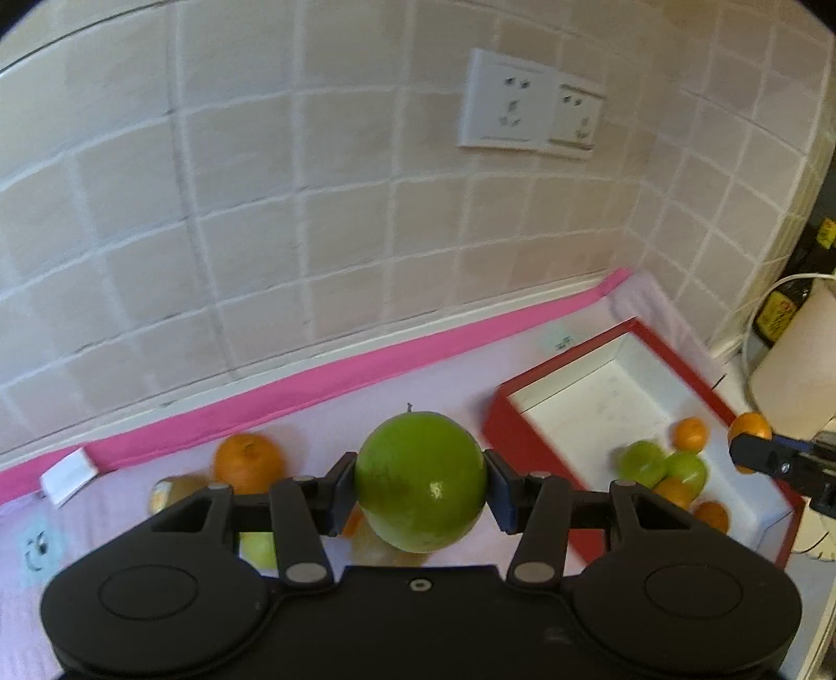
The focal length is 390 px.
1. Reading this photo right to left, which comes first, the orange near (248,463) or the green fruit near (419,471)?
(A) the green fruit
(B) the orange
(A) the green fruit
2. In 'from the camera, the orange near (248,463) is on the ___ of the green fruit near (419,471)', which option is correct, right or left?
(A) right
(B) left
(B) left
